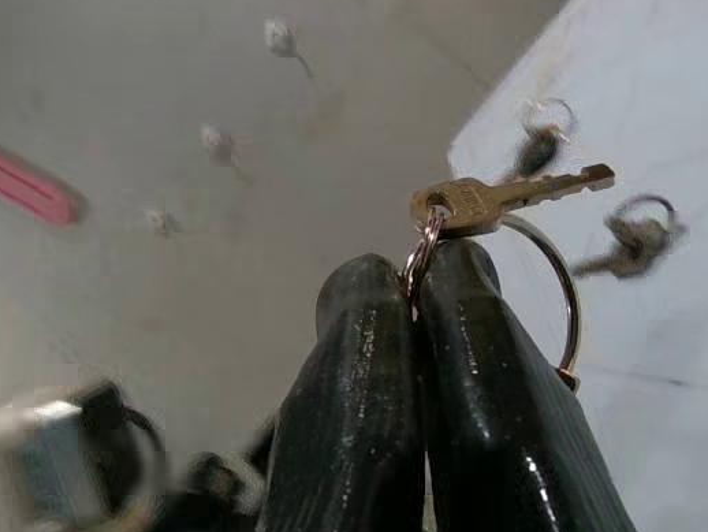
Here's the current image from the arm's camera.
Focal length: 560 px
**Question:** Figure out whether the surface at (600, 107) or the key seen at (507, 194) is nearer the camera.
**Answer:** The key seen at (507, 194).

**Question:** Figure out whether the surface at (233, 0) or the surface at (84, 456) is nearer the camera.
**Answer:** The surface at (84, 456).

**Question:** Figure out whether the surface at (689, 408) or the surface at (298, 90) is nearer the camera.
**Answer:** The surface at (689, 408).

